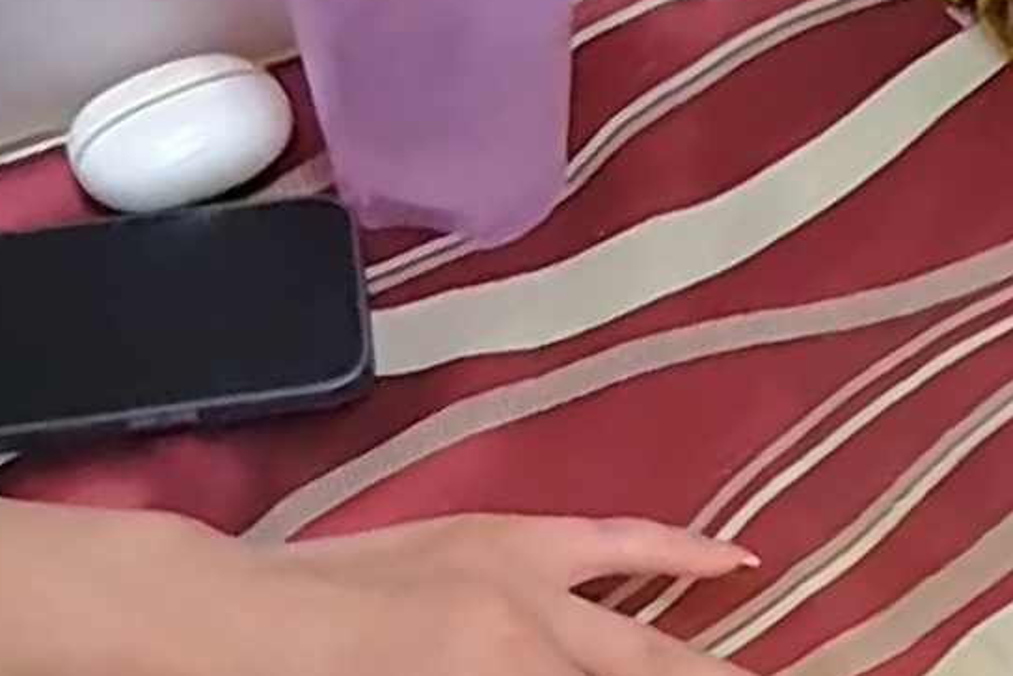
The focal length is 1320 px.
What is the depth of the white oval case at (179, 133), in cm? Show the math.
Endpoints: (72, 175), (289, 99)
Real span: about 6.8 cm
Span in pixels = sqrt((289 - 72)^2 + (175 - 99)^2) = 230 px
Distance from the camera = focal length * real span / span in pixels = 1320 * 6.8 / 230 = 39.0 cm
